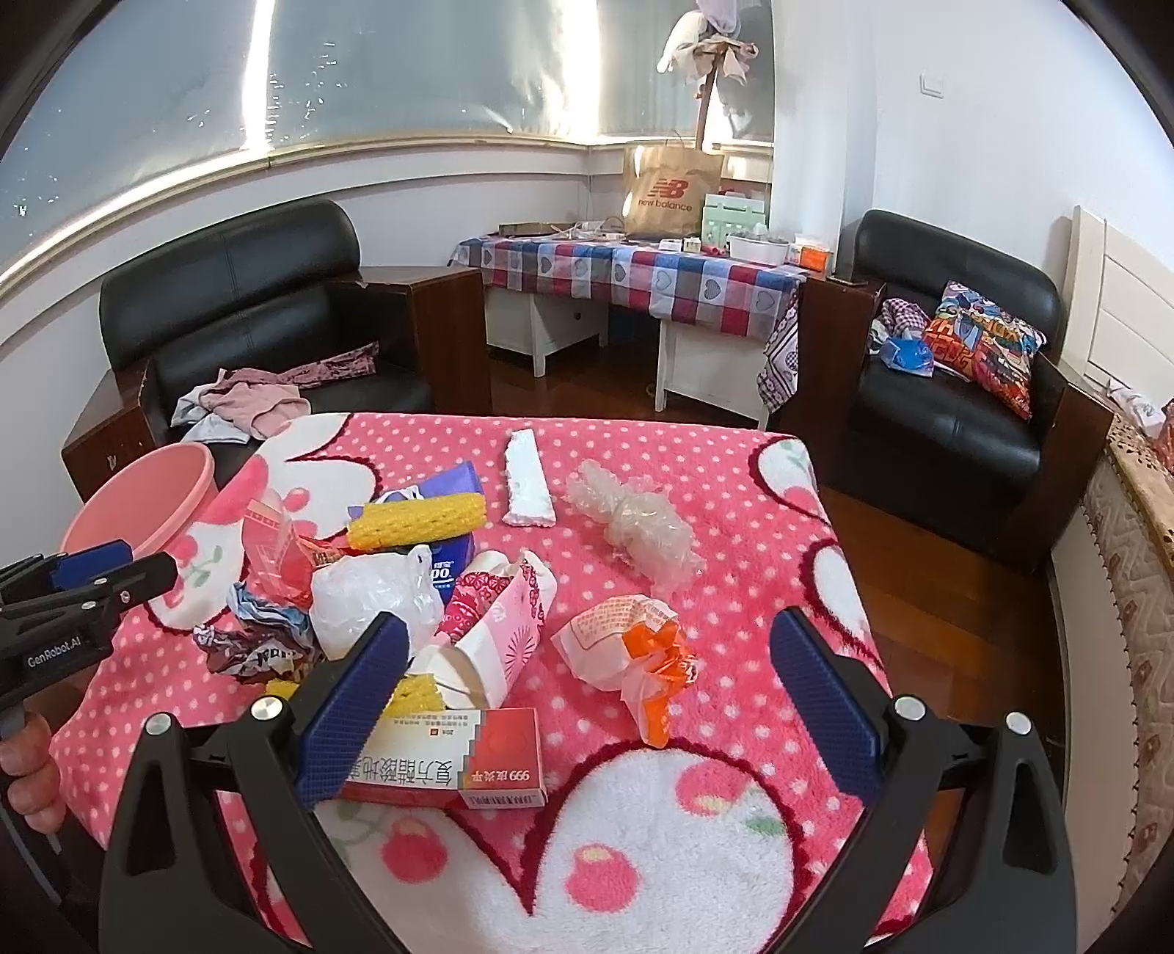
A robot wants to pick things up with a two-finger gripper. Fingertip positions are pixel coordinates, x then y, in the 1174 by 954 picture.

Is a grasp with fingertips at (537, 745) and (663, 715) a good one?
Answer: No

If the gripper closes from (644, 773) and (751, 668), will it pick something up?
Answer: No

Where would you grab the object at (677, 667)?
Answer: [[578, 608], [689, 710]]

